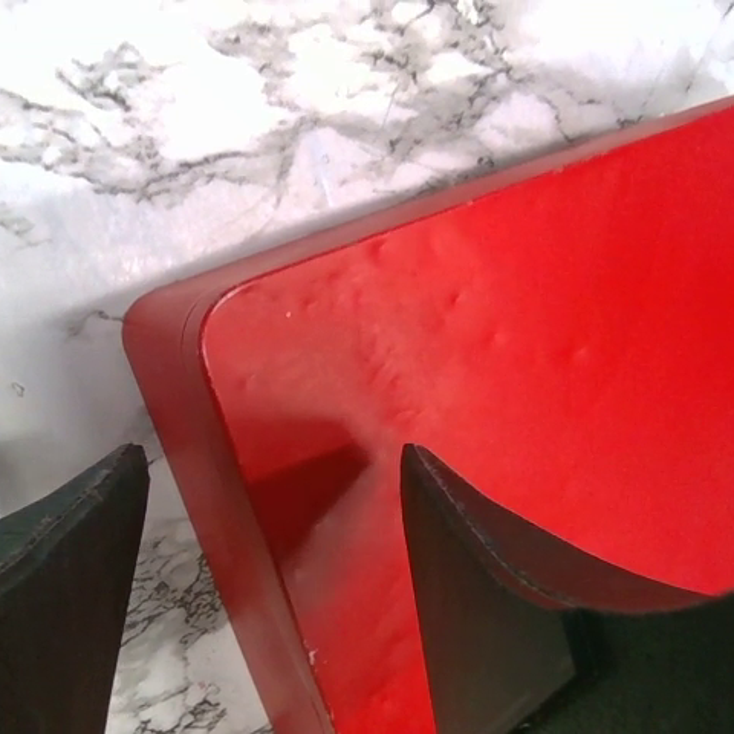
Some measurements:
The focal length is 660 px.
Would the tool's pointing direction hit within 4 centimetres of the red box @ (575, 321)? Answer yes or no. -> no
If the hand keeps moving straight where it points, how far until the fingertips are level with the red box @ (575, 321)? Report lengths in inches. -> Roughly 1.9 inches ahead of the tips.
